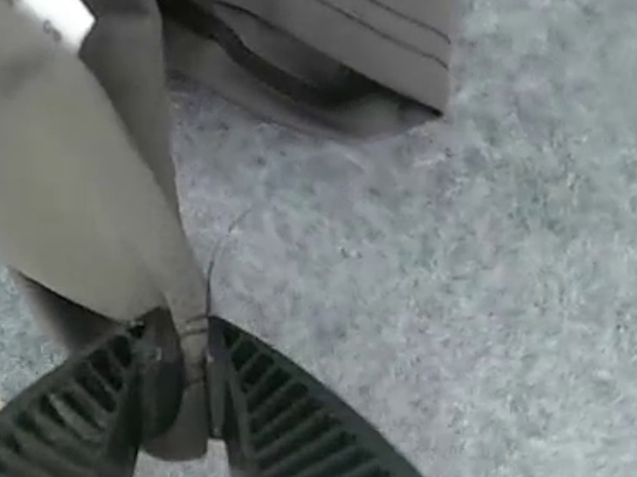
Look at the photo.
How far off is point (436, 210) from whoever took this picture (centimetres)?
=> 23.9 centimetres
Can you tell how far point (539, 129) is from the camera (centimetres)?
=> 23.9 centimetres
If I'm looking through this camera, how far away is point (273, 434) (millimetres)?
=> 103 millimetres
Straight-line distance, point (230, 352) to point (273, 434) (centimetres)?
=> 2.4 centimetres
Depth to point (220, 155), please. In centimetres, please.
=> 22.0 centimetres
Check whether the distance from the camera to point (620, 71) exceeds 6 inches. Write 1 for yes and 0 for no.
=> 1
